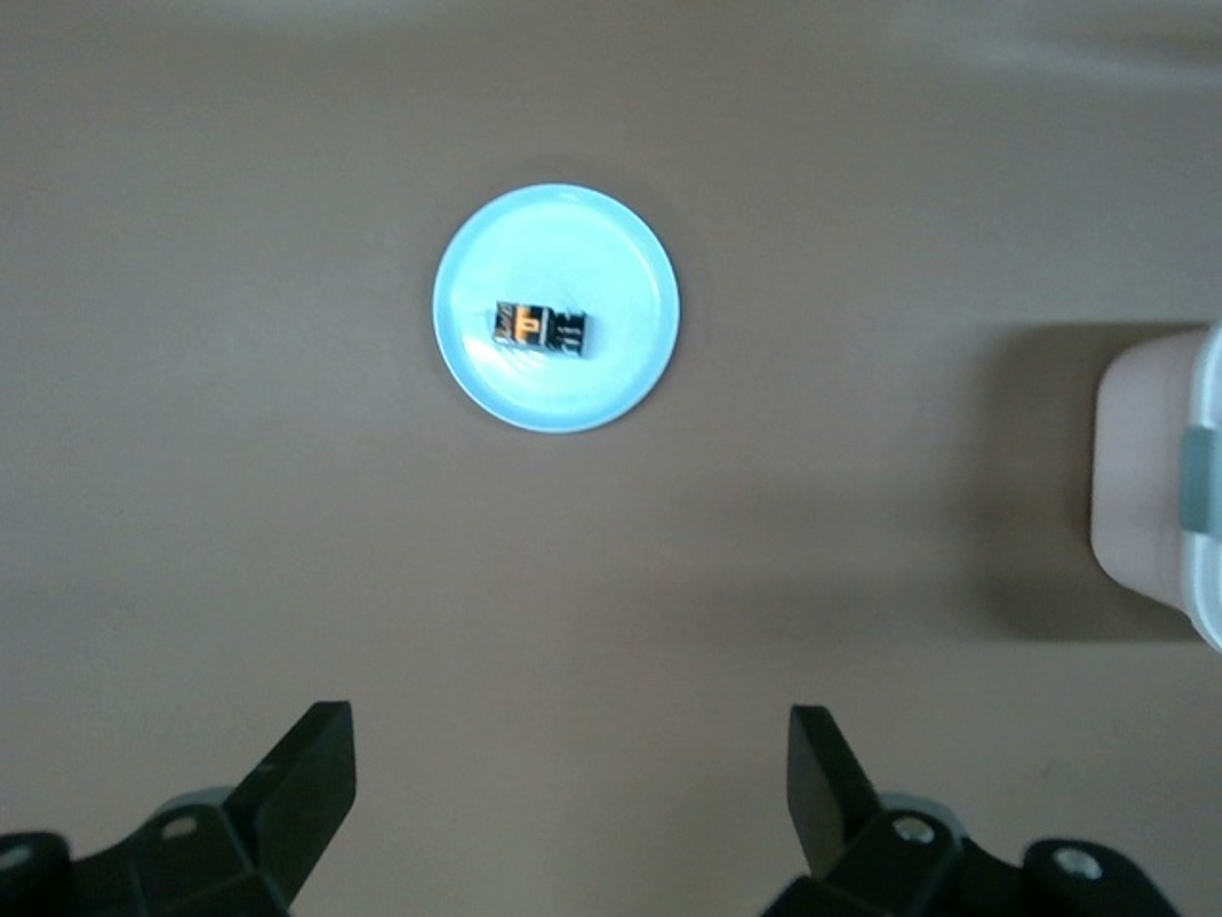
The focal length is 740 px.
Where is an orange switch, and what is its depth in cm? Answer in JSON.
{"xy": [543, 325], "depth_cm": 54.3}
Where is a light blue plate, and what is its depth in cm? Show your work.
Location: (575, 392)
Opposite edges: (432, 308), (680, 308)
Span in pixels = 680 - 432 = 248 px
True span: about 19.0 cm
Depth = focal length * true span / span in pixels = 740 * 19.0 / 248 = 56.7 cm
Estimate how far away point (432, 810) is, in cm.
60.5
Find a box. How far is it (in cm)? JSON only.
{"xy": [1156, 480], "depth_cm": 49.8}
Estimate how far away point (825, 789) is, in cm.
12.1
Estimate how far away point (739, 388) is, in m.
0.587
